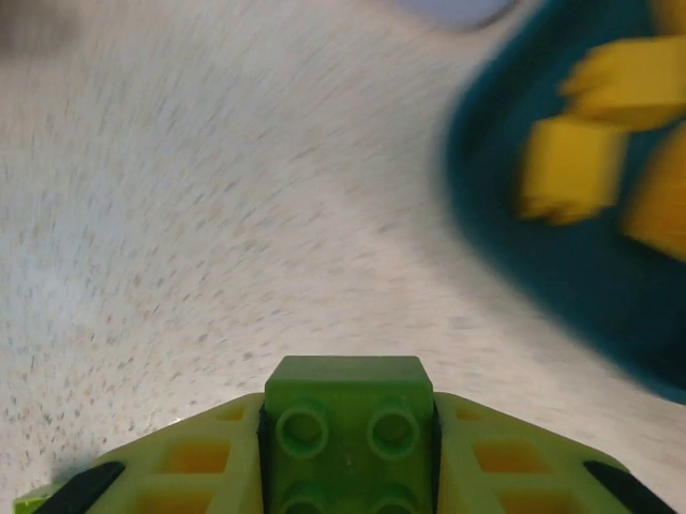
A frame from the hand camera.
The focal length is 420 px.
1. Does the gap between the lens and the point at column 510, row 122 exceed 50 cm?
Nope.
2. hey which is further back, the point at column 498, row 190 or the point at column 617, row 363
point at column 498, row 190
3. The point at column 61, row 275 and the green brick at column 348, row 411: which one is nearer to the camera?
green brick at column 348, row 411
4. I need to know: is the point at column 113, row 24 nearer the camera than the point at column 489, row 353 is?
Nope.
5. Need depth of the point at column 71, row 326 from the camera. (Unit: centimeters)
24.3
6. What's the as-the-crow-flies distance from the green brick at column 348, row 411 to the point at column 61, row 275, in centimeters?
24.0
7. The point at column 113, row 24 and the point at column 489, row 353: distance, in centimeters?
30.1
